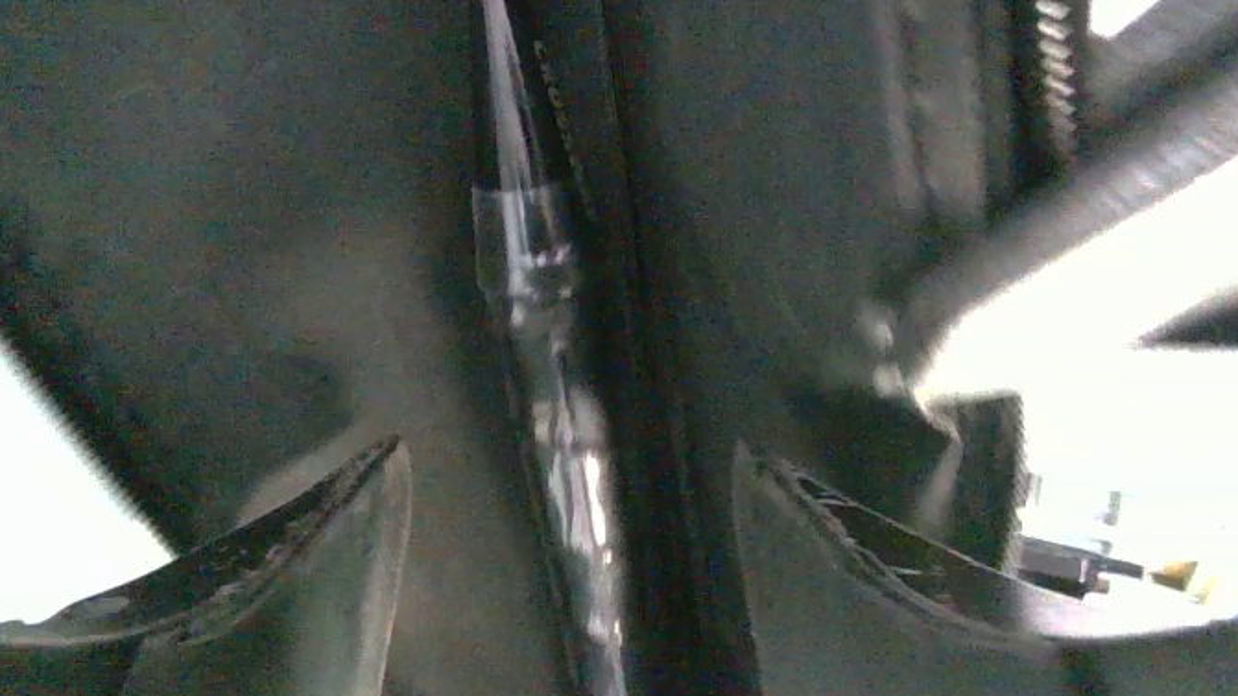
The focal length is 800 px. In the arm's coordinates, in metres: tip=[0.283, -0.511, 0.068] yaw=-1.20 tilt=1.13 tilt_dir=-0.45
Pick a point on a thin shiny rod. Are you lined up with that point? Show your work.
Thin shiny rod: at (547, 355)
Where the gripper would land if lowered straight down: (571, 451)
Error right in the picture ≈ -0.008 m
Error up in the picture ≈ 0.020 m
Picture right, in the arm's axes = (cos(yaw), sin(yaw)) = (cos(-1.20), sin(-1.20)) = (0.362, -0.932)
Picture up, in the arm's axes = (-sin(yaw), cos(yaw)) = (0.932, 0.362)
Move = error right × picture right + error up × picture up = -0.008 × (0.362, -0.932) + 0.020 × (0.932, 0.362) = (0.016, 0.015) m
Target = tip + move = (0.283, -0.511) + (0.016, 0.015) = (0.299, -0.496) m
Length of the move = √(0.016² + 0.015²) = 0.022 m
Lined up (within 0.02 m)? 0.022 ≥ 0.02, so no
